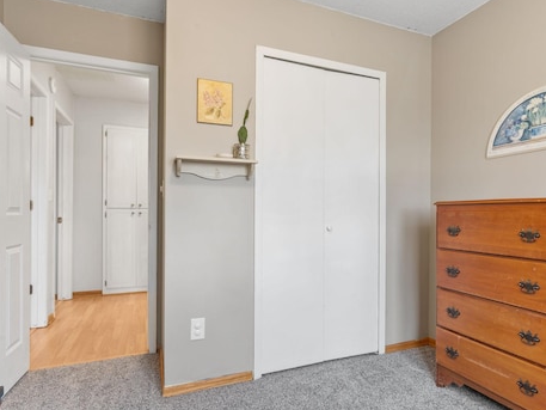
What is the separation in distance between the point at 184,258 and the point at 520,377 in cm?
182

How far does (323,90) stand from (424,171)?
1.03 m

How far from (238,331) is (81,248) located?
3156 millimetres

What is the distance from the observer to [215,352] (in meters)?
2.14

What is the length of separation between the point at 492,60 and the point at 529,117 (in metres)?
0.51

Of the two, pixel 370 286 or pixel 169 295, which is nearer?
pixel 169 295

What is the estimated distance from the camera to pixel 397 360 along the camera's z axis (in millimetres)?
2393

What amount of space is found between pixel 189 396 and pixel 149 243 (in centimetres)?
116

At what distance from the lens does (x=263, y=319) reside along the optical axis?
2.24 metres

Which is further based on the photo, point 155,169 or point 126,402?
point 155,169

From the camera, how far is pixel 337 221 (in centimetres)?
244

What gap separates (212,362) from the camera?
2.13 metres

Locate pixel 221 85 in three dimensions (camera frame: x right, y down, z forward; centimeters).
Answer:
(-30, -72, 217)

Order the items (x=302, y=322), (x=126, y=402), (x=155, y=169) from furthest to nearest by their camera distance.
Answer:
(x=155, y=169) > (x=302, y=322) > (x=126, y=402)

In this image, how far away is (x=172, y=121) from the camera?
2086mm

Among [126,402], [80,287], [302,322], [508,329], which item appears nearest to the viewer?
[508,329]

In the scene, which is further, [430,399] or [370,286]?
[370,286]

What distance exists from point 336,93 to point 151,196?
1555mm

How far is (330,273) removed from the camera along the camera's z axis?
2418 mm

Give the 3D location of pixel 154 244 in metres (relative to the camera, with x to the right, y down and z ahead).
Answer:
(-0.88, 0.30, 2.74)

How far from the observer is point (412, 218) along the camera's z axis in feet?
8.67

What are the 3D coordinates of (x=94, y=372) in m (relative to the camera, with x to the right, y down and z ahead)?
(-1.13, 1.08, 2.35)

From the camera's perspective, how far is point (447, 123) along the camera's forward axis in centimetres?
255
